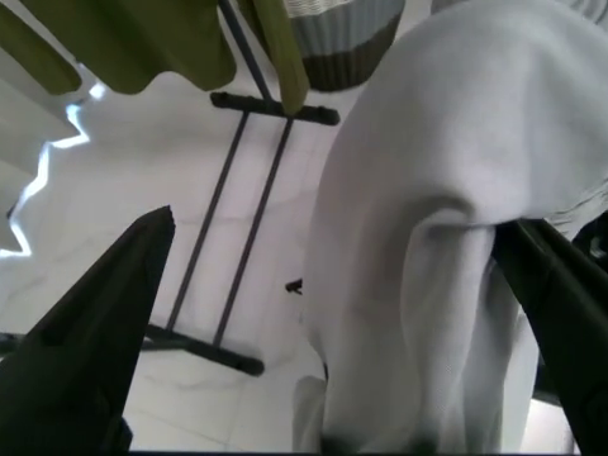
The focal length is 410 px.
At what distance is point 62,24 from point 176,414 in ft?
3.008

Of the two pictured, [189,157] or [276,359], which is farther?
[189,157]

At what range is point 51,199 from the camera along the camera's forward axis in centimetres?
130.4

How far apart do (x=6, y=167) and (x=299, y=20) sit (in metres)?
0.974

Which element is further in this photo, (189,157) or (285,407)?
(189,157)

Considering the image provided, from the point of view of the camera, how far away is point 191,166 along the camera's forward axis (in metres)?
1.261

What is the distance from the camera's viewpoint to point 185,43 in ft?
2.305

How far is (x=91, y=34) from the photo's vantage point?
62.9 centimetres

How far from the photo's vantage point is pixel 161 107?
1.342 m

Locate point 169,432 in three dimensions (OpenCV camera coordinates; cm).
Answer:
(-35.0, 53.2, 104.5)

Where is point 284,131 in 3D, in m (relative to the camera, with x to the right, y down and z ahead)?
(-0.059, -0.292, 1.237)

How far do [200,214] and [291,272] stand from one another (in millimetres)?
332

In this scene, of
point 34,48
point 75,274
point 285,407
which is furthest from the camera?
point 75,274

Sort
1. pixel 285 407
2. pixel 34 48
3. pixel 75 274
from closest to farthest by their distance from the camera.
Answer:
pixel 34 48, pixel 285 407, pixel 75 274

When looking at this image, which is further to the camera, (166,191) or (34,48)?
(166,191)

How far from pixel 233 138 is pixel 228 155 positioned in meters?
0.056

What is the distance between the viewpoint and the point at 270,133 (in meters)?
1.246

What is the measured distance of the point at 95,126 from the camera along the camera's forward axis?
1.358m

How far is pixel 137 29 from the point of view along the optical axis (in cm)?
67.1

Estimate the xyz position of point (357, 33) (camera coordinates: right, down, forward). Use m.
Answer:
(0.136, -0.491, 1.035)

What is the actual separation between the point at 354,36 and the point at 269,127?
365 millimetres

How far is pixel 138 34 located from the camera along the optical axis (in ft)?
2.228

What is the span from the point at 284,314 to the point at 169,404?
386 mm
